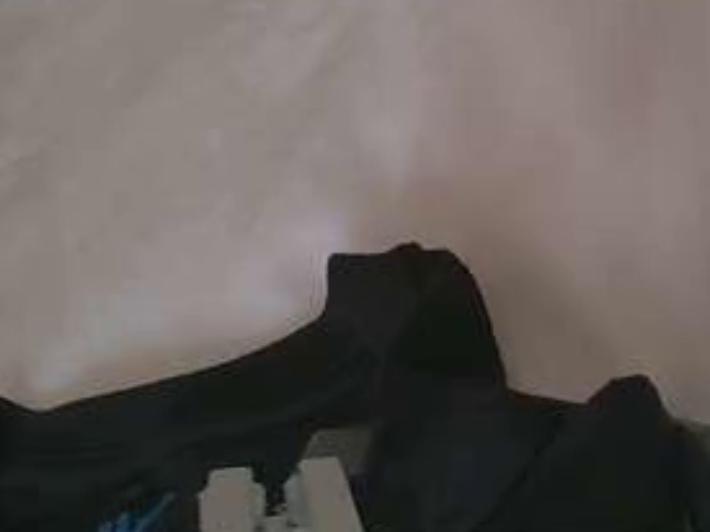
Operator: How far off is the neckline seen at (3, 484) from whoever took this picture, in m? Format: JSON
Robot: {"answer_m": 0.352}
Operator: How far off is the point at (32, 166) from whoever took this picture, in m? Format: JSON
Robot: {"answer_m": 0.549}
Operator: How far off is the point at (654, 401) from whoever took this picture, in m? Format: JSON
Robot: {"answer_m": 0.199}
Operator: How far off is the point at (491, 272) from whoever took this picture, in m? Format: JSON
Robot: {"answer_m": 0.267}
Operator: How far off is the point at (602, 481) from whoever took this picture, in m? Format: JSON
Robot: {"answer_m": 0.194}
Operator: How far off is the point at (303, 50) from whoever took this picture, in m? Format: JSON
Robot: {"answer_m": 0.411}
